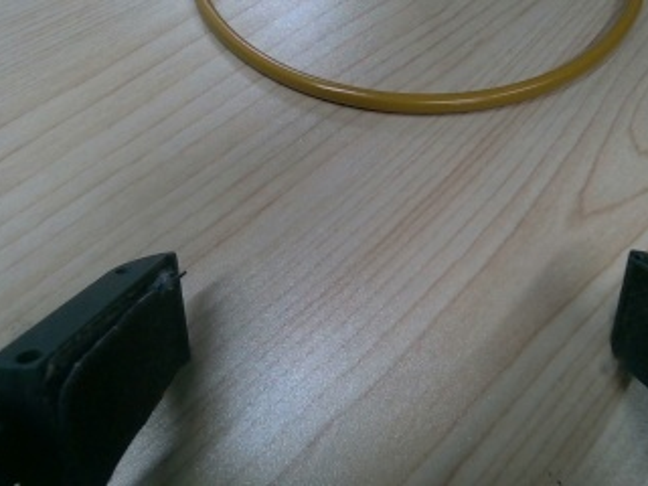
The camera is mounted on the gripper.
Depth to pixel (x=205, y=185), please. 4.7 in
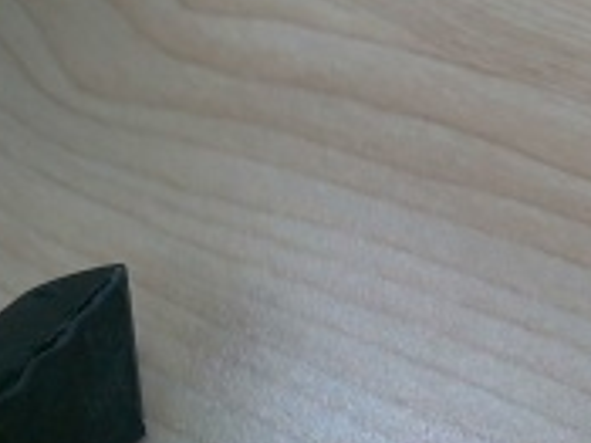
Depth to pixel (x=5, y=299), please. 4.5 in
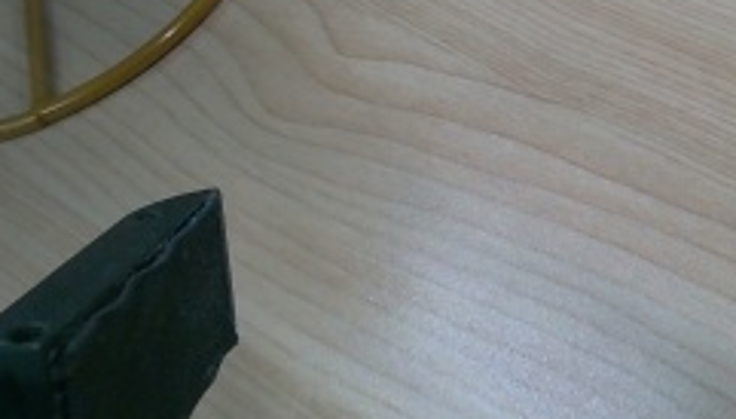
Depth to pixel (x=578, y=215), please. 5.7 in
